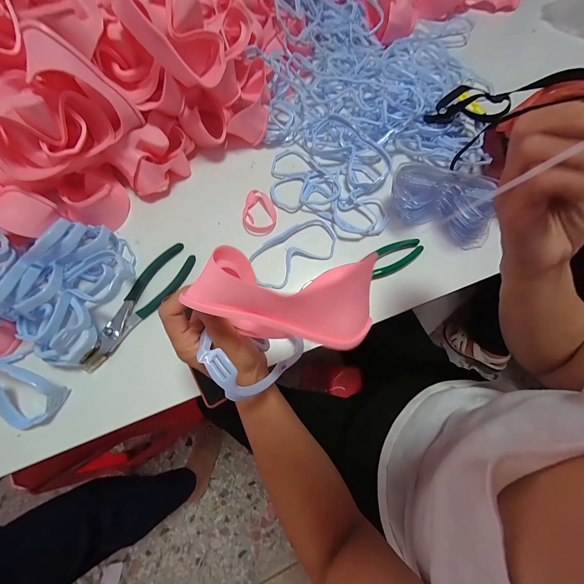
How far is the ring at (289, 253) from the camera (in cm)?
39.4
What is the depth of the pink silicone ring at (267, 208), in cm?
41.0
